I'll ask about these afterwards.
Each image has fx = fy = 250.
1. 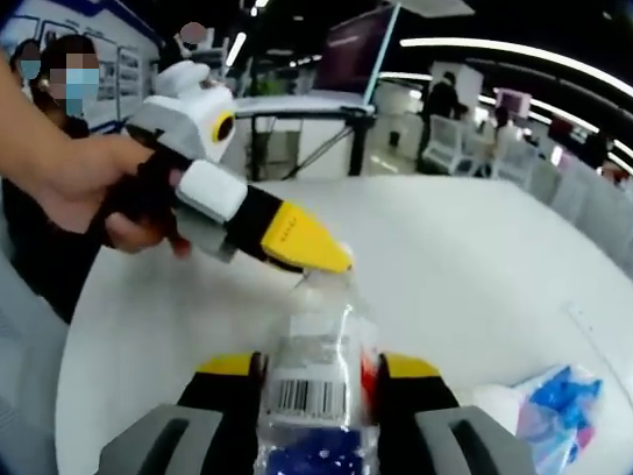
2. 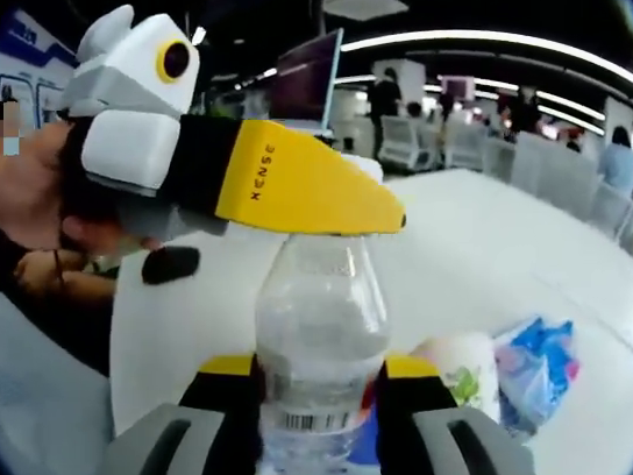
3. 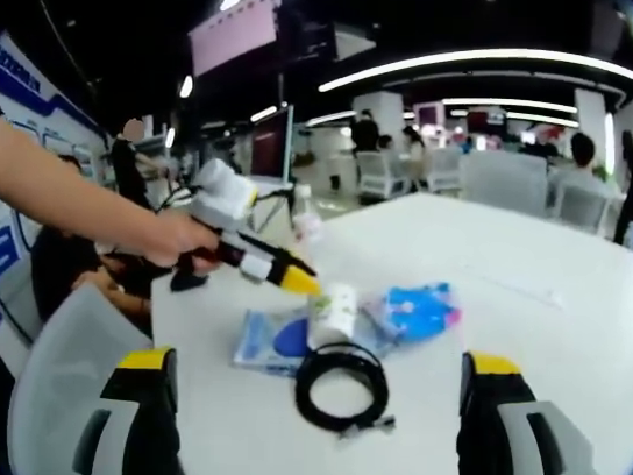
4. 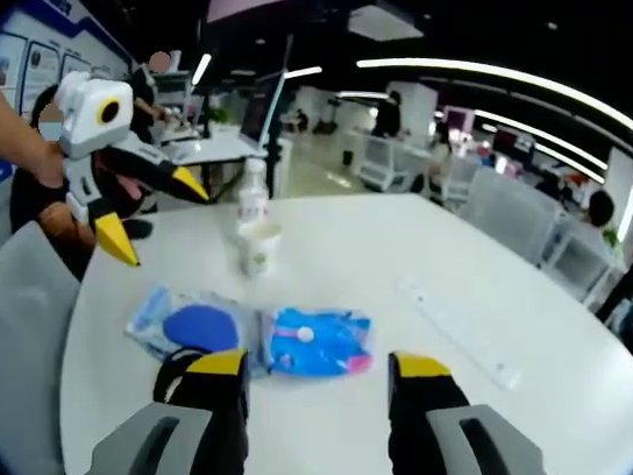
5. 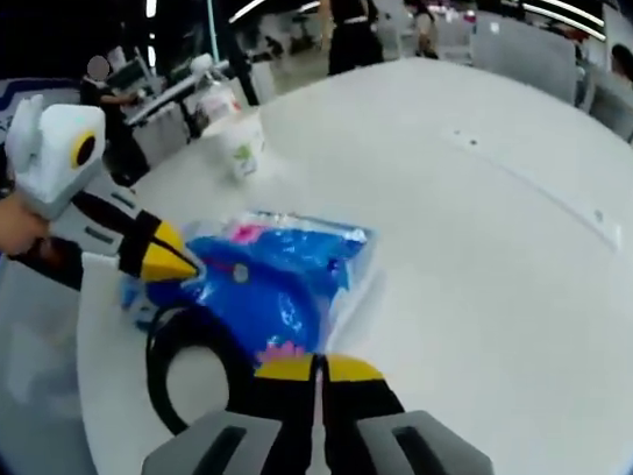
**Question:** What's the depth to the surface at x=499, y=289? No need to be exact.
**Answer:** approx. 14 cm

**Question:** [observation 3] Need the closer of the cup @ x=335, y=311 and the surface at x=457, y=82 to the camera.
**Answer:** the cup @ x=335, y=311

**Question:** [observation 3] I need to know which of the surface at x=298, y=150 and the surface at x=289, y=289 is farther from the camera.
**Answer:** the surface at x=298, y=150

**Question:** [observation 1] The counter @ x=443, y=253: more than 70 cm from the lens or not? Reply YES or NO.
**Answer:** NO

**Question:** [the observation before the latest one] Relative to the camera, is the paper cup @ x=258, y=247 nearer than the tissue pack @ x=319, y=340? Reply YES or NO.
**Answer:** NO

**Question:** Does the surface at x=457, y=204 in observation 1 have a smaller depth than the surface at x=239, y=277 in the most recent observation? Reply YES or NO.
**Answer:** NO

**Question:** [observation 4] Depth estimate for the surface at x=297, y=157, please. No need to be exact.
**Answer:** approx. 461 cm

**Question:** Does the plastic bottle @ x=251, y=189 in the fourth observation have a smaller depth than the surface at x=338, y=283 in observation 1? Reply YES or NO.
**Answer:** NO

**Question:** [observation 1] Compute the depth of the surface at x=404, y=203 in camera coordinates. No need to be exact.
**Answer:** approx. 42 cm

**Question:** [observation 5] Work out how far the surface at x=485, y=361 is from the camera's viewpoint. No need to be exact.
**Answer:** approx. 11 cm

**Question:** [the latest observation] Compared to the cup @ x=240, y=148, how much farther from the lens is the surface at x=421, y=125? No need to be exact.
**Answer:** approx. 5 cm

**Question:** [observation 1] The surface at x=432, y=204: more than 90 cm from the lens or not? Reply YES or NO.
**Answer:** NO

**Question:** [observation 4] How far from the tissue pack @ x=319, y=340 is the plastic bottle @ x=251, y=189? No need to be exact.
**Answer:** approx. 29 cm

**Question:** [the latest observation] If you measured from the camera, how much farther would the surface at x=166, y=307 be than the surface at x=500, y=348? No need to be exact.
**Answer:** approx. 6 cm

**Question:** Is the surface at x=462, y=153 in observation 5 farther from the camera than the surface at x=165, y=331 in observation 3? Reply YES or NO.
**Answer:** NO

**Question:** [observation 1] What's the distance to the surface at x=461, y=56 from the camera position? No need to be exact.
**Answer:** approx. 310 cm

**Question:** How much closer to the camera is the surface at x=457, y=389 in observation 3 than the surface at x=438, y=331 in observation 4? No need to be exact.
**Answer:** 13 cm

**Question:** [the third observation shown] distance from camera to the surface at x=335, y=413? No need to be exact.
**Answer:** approx. 21 cm

